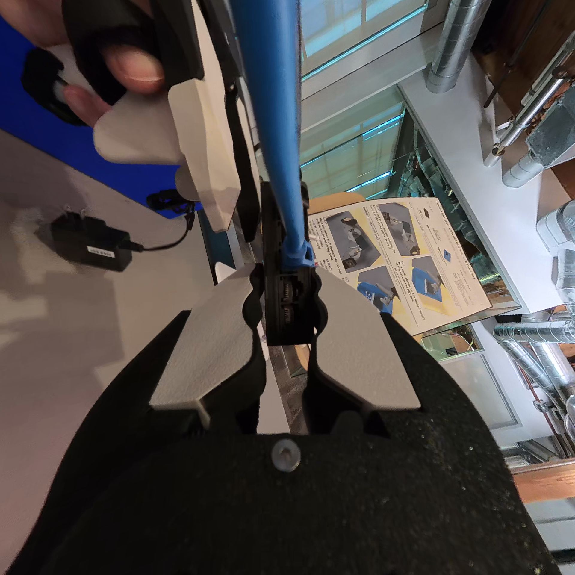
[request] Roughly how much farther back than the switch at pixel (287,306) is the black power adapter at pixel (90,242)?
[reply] 10.5 cm
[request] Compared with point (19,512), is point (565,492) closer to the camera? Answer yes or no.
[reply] No
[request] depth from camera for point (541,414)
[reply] 307.1 cm
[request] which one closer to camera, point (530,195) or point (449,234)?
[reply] Point (449,234)
